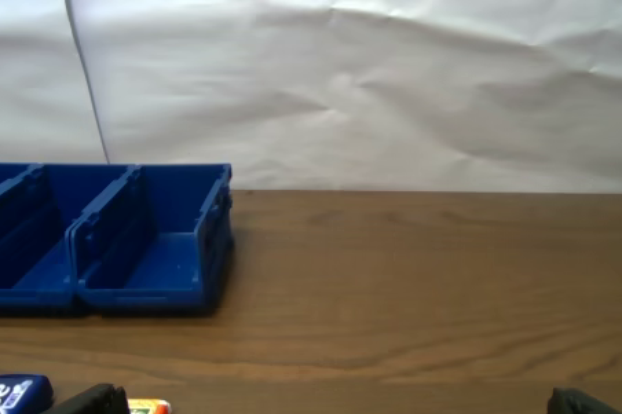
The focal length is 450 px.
The separation between the fingertips and the blue pack seen at (11, 396) measures 27.2 centimeters.
